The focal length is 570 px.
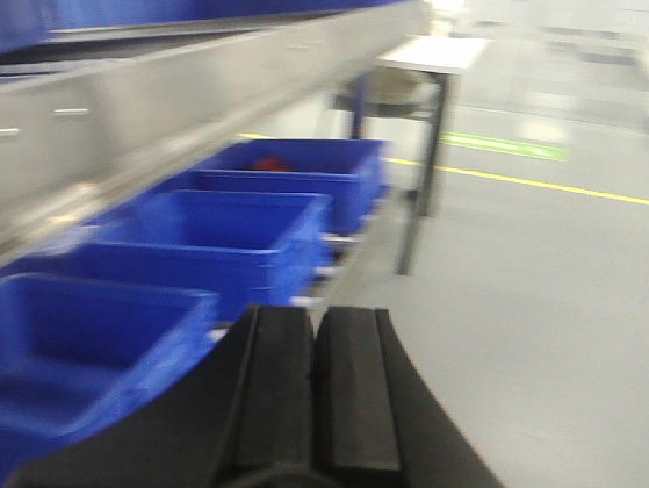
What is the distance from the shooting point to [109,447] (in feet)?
0.226

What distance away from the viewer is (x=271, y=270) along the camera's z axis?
108.0 centimetres

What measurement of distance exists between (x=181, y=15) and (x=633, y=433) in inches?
59.58

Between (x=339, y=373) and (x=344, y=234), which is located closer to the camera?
(x=339, y=373)

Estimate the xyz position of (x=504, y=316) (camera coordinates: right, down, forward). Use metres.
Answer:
(0.581, 0.234, 1.897)

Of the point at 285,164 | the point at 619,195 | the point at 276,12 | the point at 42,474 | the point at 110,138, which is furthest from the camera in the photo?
the point at 619,195

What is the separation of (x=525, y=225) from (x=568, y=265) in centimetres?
36.1

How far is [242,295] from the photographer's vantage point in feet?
3.678

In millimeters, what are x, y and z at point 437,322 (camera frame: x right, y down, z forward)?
(355, 247, 1843)

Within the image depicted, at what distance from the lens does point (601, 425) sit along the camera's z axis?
148.4 centimetres

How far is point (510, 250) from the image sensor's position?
2.335m

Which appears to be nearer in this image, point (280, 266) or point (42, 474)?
point (42, 474)

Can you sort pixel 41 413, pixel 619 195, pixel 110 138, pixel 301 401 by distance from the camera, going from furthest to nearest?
pixel 619 195 > pixel 41 413 > pixel 110 138 > pixel 301 401

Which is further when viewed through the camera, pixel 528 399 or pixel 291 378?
pixel 528 399

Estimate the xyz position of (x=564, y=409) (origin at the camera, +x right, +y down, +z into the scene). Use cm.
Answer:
(61.5, 42.3, 152.4)

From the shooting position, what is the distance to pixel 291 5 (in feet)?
4.378

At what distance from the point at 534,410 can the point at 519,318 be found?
0.425m

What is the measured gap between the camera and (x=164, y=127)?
52.1 cm

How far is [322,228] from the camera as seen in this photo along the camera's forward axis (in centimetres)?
131.4

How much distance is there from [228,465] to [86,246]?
119.2cm

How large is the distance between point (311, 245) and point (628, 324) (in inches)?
47.73

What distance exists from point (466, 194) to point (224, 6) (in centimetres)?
179.2

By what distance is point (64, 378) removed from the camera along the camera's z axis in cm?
99.9
